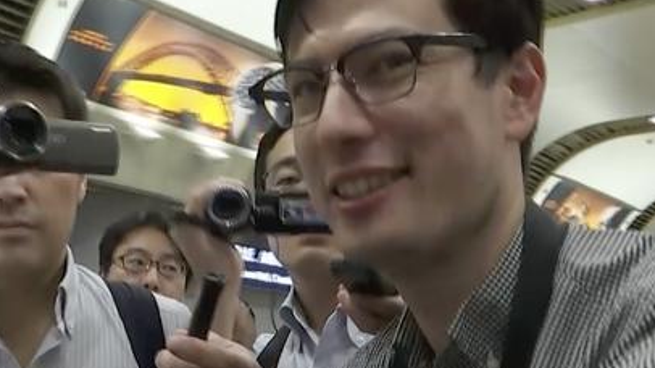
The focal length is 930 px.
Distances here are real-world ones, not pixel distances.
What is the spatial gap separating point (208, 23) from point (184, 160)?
1188 millimetres

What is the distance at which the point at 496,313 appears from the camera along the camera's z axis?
114 cm

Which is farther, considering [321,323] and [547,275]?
[321,323]

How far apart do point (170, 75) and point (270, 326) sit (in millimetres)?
3408

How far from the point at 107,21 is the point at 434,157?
6025 mm

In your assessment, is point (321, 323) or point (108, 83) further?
point (108, 83)

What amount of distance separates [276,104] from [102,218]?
6.67m

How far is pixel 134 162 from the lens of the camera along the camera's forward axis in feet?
24.9

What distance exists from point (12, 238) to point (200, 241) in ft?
1.24

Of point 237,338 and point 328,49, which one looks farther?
point 237,338

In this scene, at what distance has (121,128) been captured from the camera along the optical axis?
23.9ft

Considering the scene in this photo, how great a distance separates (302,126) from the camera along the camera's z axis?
1261 millimetres

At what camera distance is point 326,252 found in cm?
202

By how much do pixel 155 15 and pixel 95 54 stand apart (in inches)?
21.5

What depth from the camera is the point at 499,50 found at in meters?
1.23

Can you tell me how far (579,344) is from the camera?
102cm

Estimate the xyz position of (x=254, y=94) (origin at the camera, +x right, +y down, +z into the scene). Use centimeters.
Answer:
(-12, -15, 150)

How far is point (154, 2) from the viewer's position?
22.8 ft

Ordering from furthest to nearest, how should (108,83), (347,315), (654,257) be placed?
(108,83)
(347,315)
(654,257)

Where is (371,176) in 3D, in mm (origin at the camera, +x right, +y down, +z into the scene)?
(55, -9, 1152)

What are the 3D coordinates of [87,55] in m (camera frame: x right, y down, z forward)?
(-1.78, -0.95, 6.85)

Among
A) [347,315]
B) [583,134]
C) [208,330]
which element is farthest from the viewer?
[583,134]

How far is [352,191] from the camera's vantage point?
1175mm
